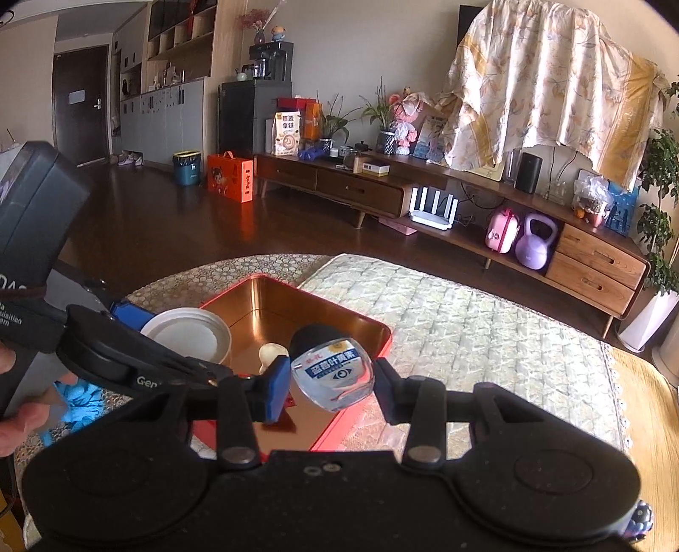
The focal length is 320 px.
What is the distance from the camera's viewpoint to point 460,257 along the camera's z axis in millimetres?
1686

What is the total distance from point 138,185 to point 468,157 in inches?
112.84

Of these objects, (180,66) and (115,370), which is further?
(180,66)

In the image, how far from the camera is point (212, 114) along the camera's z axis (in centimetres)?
226.7

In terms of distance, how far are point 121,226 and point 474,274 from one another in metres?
2.22

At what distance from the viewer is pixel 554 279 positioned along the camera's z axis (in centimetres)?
123.8

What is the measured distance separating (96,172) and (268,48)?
306.3 cm

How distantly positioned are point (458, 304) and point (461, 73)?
4.652 ft

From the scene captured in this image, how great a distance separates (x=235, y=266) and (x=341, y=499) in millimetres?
493

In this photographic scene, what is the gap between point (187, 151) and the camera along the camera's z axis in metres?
2.47

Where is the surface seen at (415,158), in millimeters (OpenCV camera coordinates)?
(471, -756, 1668)

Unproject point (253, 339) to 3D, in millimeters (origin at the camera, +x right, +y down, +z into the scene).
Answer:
(-95, 59, 364)

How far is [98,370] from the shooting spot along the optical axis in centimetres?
10.1

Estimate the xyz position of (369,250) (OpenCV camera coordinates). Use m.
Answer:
(0.193, -0.206, 1.659)

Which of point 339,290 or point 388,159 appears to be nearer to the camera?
point 339,290

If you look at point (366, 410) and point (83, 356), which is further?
point (366, 410)

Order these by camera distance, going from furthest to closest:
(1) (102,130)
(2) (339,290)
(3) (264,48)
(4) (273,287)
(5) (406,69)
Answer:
(1) (102,130)
(3) (264,48)
(5) (406,69)
(2) (339,290)
(4) (273,287)

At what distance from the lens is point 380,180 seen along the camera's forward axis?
1.62 metres

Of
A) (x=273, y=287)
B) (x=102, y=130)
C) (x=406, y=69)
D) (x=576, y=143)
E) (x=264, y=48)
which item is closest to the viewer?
(x=273, y=287)

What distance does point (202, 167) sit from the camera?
96.75 inches

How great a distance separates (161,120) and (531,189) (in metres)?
3.39

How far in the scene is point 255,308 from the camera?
38.6 centimetres

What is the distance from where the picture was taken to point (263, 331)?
0.38 metres
